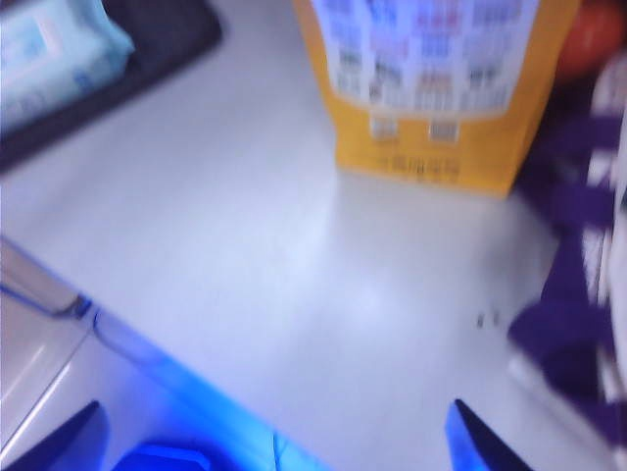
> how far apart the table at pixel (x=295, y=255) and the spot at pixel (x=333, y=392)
11.6 cm
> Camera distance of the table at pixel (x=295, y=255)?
38.5 cm
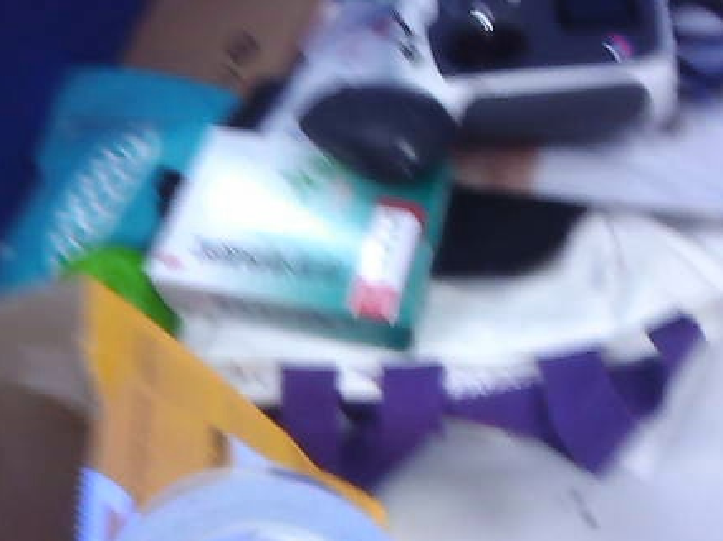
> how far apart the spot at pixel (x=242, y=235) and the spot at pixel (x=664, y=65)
23.9 cm
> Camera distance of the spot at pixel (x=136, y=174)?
51.2 cm
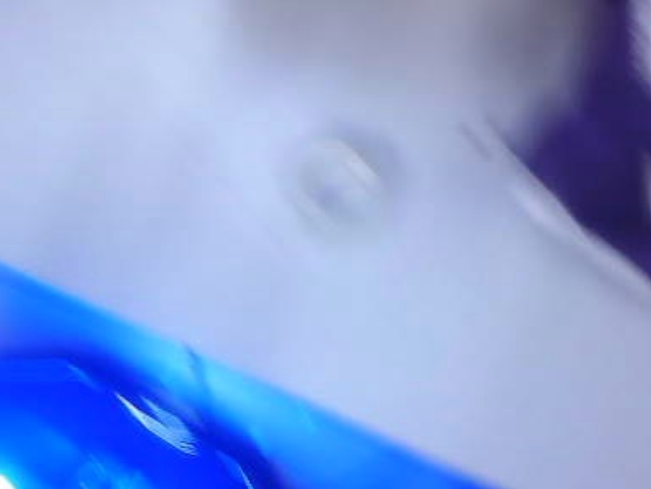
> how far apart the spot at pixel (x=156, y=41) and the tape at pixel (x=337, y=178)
11.7 cm
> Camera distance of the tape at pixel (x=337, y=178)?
37.6 cm
